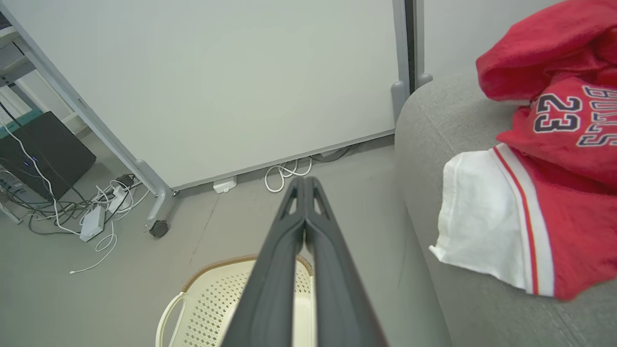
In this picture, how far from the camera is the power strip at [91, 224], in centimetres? Approximately 108.2 cm.
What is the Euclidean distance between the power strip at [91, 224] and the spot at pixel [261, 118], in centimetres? approx 102.4 cm
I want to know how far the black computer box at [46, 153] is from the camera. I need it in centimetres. It's about 152.7 cm away.
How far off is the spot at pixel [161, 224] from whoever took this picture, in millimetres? The depth is 878 mm.
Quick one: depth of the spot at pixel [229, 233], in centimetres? That's 79.2 cm.
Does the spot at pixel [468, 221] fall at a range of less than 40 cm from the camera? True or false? True.
